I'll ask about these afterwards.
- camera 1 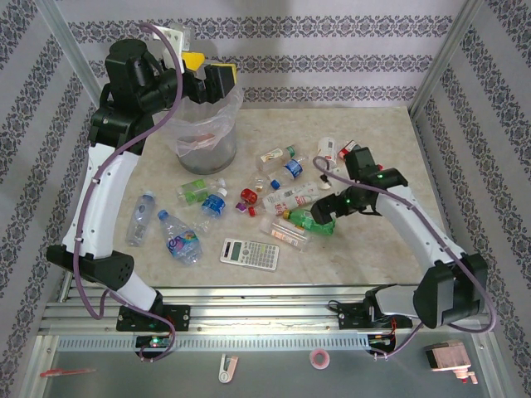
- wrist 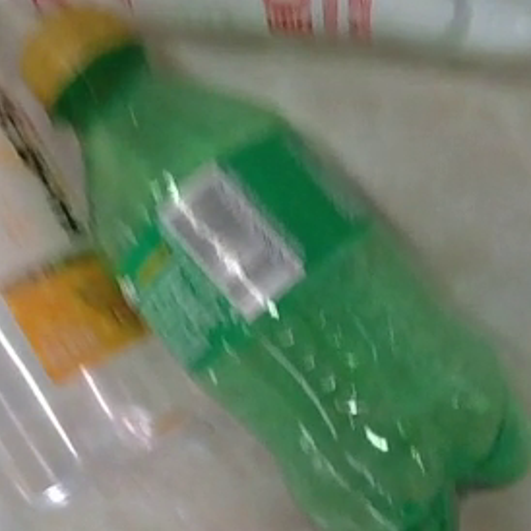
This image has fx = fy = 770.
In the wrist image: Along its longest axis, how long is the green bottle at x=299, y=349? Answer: roughly 15cm
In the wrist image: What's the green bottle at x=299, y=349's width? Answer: roughly 6cm
